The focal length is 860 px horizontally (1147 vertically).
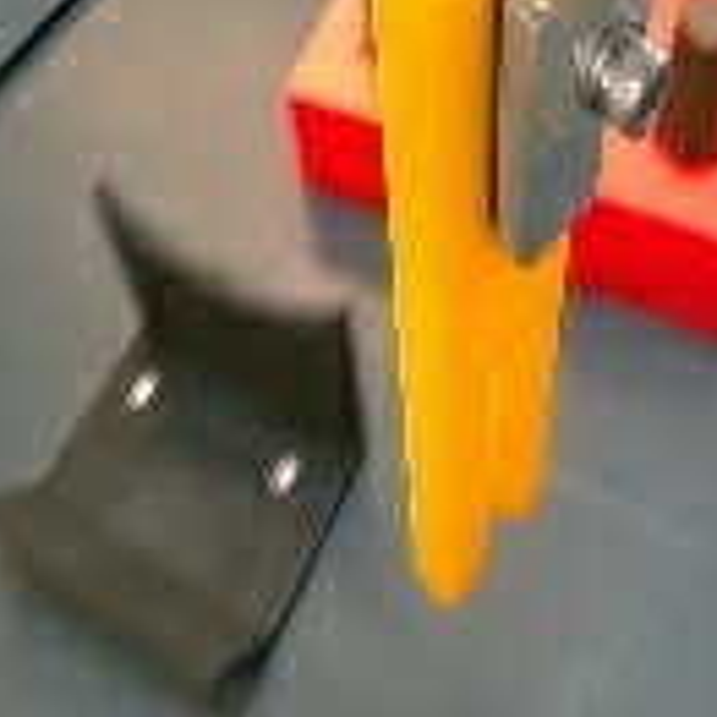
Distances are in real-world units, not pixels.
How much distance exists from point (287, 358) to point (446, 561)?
15.0 centimetres

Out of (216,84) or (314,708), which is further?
(216,84)

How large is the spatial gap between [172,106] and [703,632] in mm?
347

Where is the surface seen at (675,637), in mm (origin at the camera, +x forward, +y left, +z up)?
(324, -124, -82)

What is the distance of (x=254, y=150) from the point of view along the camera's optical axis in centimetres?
46.9

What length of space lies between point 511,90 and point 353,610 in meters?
0.25

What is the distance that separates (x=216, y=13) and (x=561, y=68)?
44.6cm

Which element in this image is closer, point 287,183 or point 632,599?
point 632,599

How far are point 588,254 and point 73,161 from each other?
27.9 cm

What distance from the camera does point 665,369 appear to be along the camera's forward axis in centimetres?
37.9

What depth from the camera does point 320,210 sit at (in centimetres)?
44.5

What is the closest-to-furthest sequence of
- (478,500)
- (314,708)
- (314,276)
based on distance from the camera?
(478,500), (314,708), (314,276)

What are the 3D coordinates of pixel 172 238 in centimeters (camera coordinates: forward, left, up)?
(44.8, 9.4, 4.6)

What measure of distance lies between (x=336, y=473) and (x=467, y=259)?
0.22 metres

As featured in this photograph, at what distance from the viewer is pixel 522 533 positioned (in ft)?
1.16

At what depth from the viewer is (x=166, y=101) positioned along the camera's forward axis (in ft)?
1.62

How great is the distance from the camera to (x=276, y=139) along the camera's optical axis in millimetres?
472

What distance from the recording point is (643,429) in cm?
36.6

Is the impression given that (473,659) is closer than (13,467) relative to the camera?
Yes

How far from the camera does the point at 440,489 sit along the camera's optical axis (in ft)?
0.65

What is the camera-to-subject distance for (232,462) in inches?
14.80

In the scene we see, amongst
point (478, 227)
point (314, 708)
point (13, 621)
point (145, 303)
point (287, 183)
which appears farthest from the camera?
point (287, 183)

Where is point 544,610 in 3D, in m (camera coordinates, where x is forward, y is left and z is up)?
(0.336, -0.074, -0.075)
